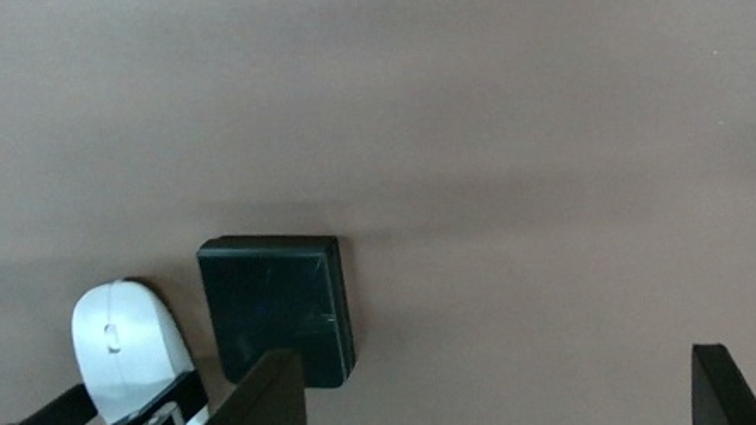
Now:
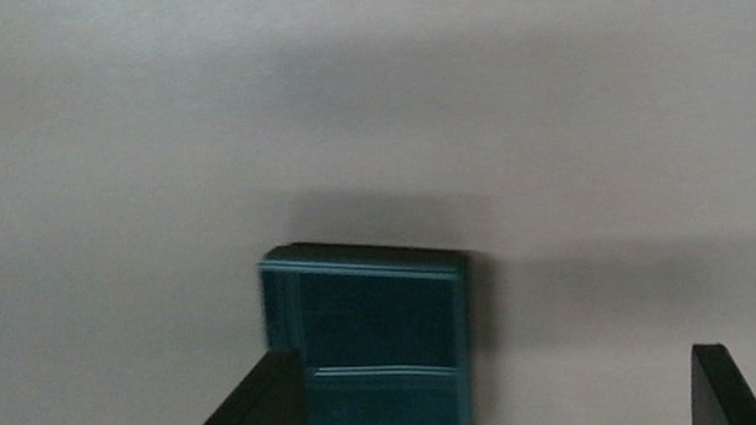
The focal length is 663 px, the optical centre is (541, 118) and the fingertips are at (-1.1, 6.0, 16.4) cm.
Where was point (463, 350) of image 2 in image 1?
[337, 302]
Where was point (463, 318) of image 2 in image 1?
[335, 280]
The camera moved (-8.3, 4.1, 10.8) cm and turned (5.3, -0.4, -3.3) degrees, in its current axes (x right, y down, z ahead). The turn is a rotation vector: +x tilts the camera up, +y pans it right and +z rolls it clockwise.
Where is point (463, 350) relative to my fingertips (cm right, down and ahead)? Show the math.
In image 1: (337, 302)
Lens distortion: small
Corrected for the turn = (337, 302) rotated by (-5.3, 0.4, 3.3) degrees = (324, 357)
Disparity in x = 324 - 463 = -139 px
Pixels from centre = 324 - 541 = -217 px
Depth = (focal length * move right - pixels from centre * move ahead) / disparity = (663 * (-8.3) - (-217) * 10.8) / (-139) = (-5502.9 - (-2343.6)) / (-139) = -3159.3 / (-139) = 22.7 cm
Right of the camera = (x - centre x) * depth / focal length = (463 - 541) * 22.7 / 663 = -2.7 cm
Down from the camera = (y - centre y) * depth / focal length = (350 - 118) * 22.7 / 663 = 7.9 cm
From the fingertips = (right, down, depth) - fingertips = (-2.7, 7.9, 22.7) - (-1.1, 6.0, 16.4) = (-1.6, 1.9, 6.3) cm
Would the fingertips close on that exact spot? no
